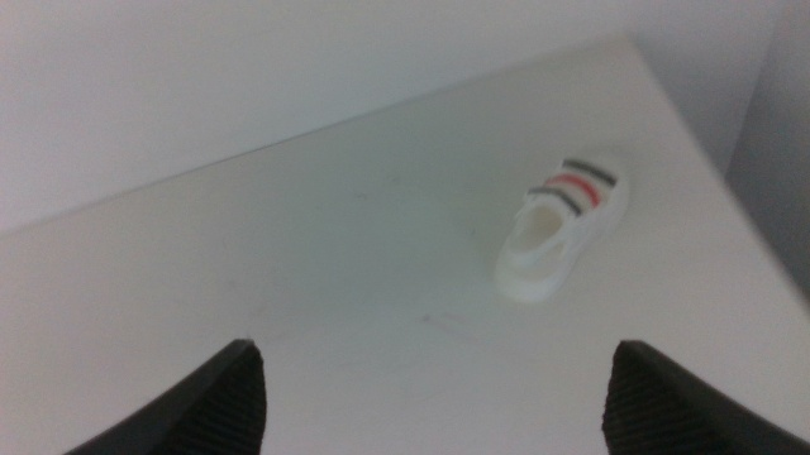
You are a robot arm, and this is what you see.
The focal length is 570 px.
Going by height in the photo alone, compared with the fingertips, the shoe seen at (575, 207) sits higher.
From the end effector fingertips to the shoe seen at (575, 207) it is 12.3 in.
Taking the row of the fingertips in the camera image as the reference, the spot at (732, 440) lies below it.
